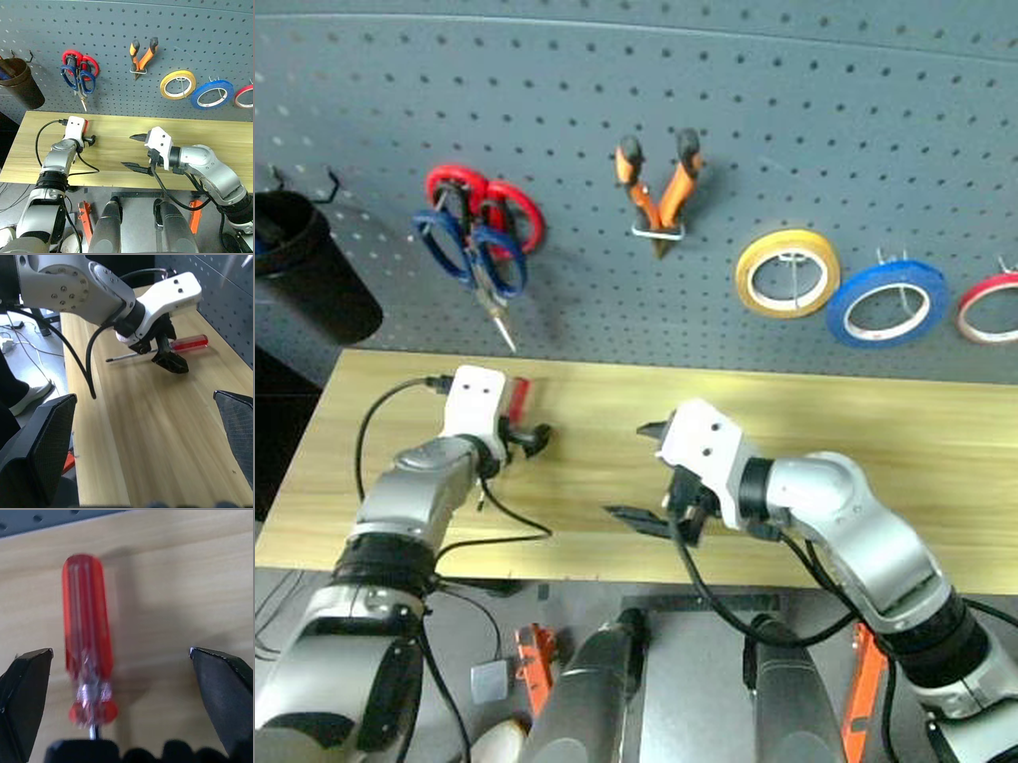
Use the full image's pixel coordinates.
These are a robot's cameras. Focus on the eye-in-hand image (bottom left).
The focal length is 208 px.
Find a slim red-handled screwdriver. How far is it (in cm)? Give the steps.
Pixel: (86, 652)
Endpoints: (81, 553), (95, 726)
Apparent size = √((95 - 81)² + (726 - 553)²) = 174 px
Real size ≈ 8.7 cm
Distance = focal length × real size / apparent size = 208 × 8.7 / 174 = 10.4 cm
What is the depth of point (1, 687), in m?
0.067
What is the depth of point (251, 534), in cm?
12.0
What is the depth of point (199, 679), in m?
0.092
